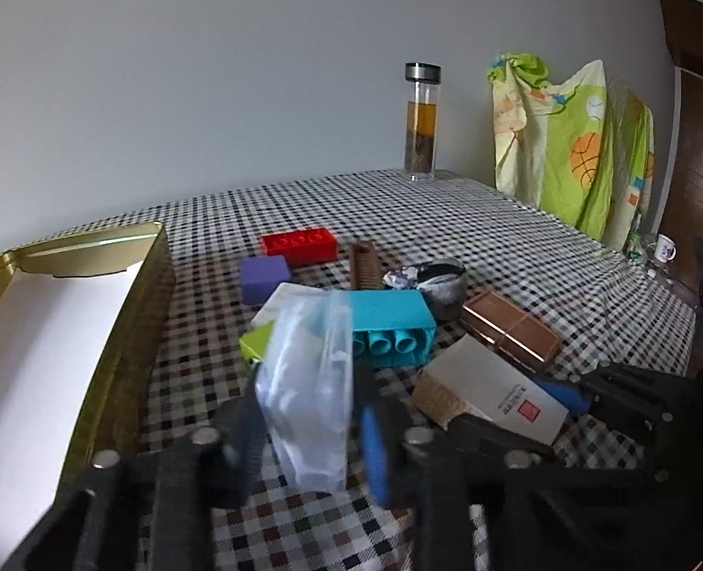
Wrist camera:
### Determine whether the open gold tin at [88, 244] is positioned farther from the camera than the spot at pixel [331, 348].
Yes.

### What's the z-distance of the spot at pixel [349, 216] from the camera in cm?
39.3 centimeters.

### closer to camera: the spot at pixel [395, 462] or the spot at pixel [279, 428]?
The spot at pixel [395, 462].

